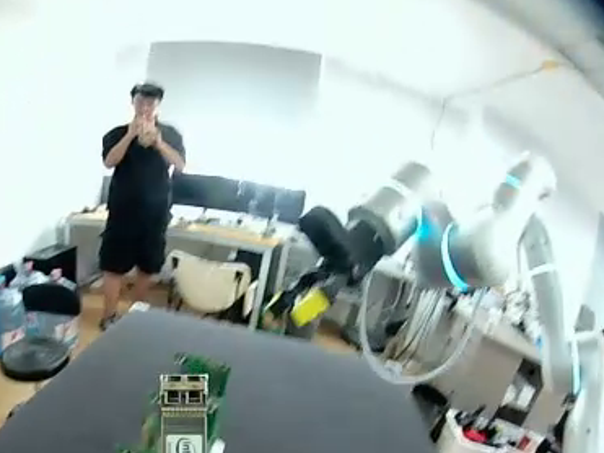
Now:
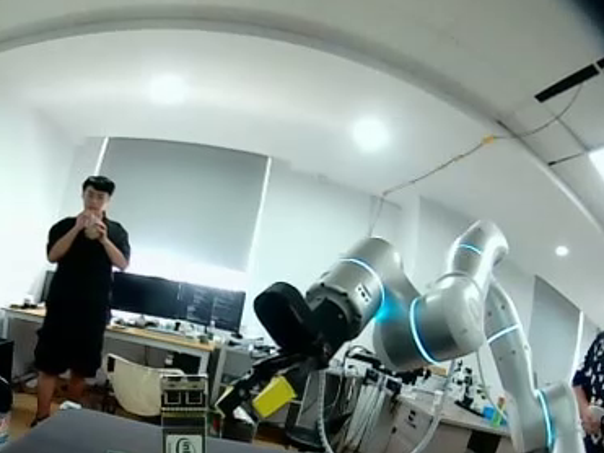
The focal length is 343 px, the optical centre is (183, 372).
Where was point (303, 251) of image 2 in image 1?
[363, 151]
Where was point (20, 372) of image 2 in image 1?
[85, 274]
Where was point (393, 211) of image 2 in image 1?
[456, 118]
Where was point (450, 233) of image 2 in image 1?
[514, 151]
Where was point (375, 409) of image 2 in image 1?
[433, 316]
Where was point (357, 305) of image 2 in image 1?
[392, 228]
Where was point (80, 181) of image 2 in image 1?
[128, 86]
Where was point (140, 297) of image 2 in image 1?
[201, 194]
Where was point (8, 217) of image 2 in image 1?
[57, 131]
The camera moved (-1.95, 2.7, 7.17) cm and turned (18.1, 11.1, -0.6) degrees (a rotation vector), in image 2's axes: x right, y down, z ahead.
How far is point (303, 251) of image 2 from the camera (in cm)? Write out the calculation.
Same point in image 1: (363, 151)
Lens distortion: too large to triangulate
Estimated depth ≈ 279.3 cm
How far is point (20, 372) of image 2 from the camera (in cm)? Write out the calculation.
Same point in image 1: (85, 274)
Lens distortion: too large to triangulate
Estimated depth ≈ 305.6 cm
